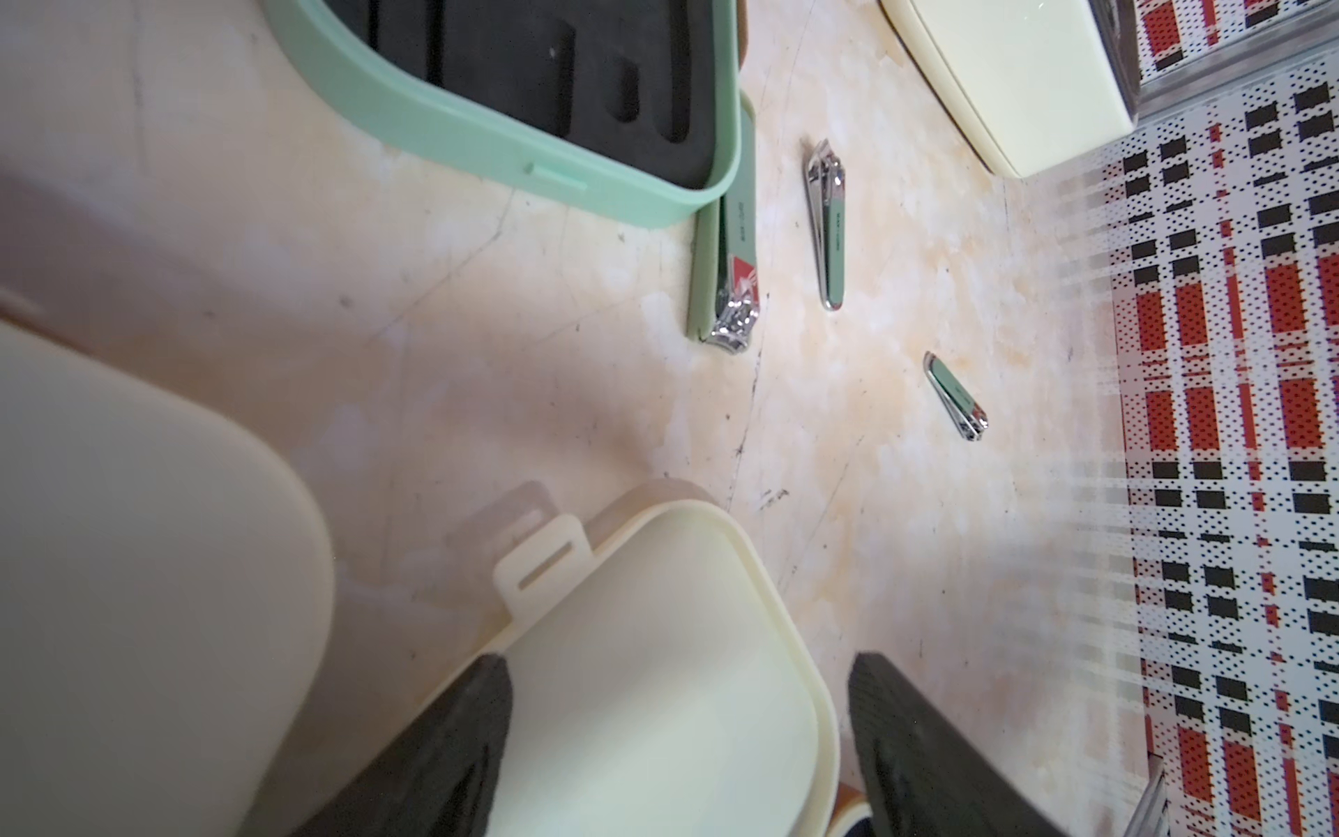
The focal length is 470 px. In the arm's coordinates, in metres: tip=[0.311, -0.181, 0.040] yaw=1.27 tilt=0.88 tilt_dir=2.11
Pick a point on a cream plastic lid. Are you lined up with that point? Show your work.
Cream plastic lid: at (653, 572)
Going straight down, the gripper lands at: (619, 651)
Gap right in the image ≈ 0.010 m
Gap up in the image ≈ 0.017 m
Image right, in the arm's axes = (cos(yaw), sin(yaw)) = (cos(1.27), sin(1.27)) = (0.296, 0.955)
Image up, in the arm's axes = (-sin(yaw), cos(yaw)) = (-0.955, 0.296)
Move = gap right * image right + gap up * image up = 0.010 * (0.296, 0.955) + 0.017 * (-0.955, 0.296) = (-0.013, 0.015) m
Target = tip + move = (0.311, -0.181) + (-0.013, 0.015) = (0.298, -0.166) m
Distance to move = sqrt((-0.013)^2 + 0.015^2) = 0.01985 m
Lined up (within 0.02 m)? 0.01985 < 0.02, so yes
